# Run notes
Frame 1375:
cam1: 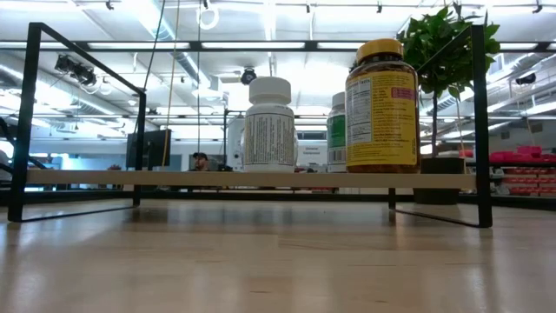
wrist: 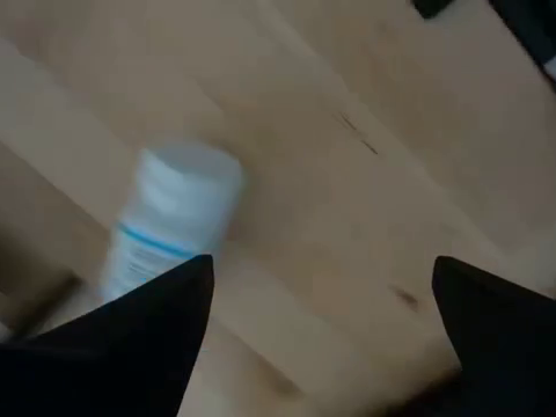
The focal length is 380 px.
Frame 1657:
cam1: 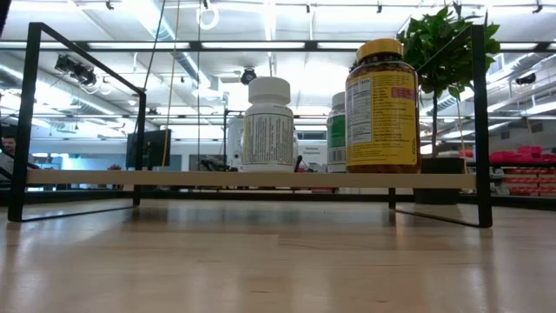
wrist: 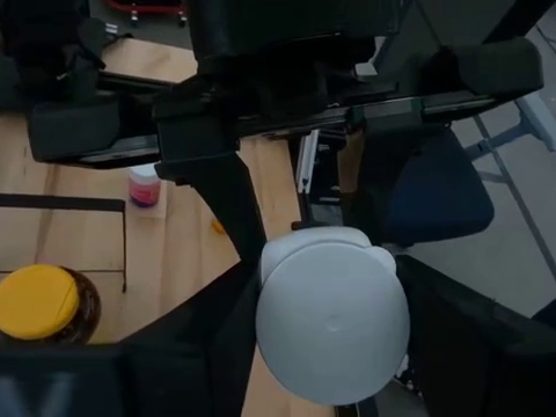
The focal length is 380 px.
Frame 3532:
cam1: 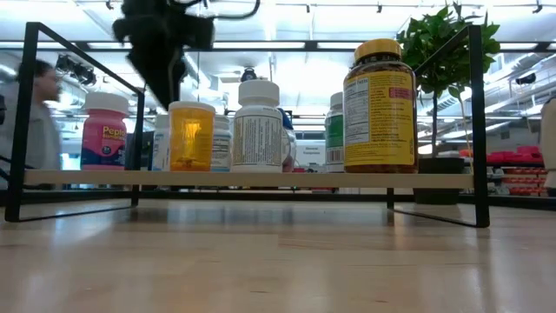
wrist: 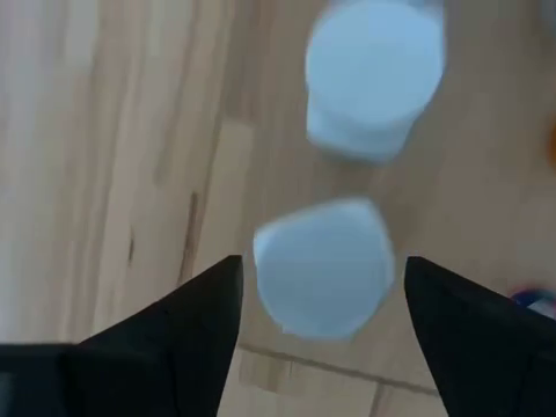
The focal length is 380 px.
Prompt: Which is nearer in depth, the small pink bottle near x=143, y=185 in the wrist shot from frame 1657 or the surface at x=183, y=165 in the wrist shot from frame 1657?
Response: The surface at x=183, y=165 in the wrist shot from frame 1657.

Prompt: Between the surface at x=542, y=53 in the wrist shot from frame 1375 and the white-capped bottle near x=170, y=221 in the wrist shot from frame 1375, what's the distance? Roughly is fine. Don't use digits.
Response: One hundred fifty-nine millimetres.

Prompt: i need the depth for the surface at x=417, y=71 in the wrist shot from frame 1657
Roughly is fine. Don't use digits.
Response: One hundred forty-eight millimetres.

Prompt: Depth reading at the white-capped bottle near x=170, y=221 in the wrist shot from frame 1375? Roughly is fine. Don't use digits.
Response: One hundred forty-seven millimetres.

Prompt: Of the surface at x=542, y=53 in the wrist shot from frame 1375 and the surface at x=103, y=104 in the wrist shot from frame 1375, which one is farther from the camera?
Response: The surface at x=103, y=104 in the wrist shot from frame 1375.

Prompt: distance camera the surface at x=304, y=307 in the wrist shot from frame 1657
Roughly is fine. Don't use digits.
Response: Ninety-two millimetres.

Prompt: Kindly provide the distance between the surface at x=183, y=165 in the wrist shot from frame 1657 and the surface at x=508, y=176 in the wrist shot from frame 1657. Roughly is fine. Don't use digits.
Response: Two thousand four hundred fifteen millimetres.

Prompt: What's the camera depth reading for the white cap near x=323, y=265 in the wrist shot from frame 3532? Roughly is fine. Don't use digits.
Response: One hundred eleven millimetres.

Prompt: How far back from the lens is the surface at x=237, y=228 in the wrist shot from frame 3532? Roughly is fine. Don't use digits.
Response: Two hundred forty-eight millimetres.

